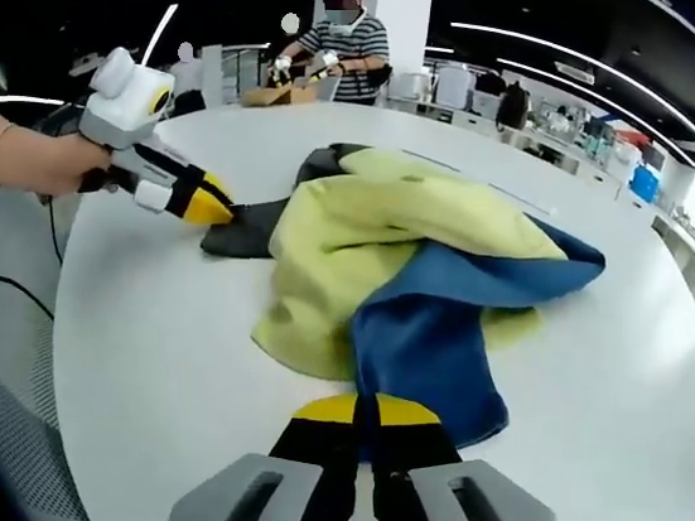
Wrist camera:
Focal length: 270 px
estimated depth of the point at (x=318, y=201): 176 mm
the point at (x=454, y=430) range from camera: 96 mm
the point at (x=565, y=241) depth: 195 mm
